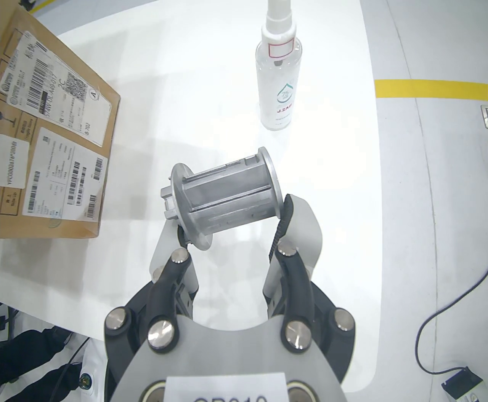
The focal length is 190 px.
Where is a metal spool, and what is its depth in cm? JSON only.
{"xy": [224, 197], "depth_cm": 11.0}
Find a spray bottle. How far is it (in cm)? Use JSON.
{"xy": [276, 88], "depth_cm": 16.9}
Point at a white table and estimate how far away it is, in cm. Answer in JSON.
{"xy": [191, 95], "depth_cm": 27.4}
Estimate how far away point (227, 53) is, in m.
0.273
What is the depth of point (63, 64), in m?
0.199
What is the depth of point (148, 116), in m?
0.283
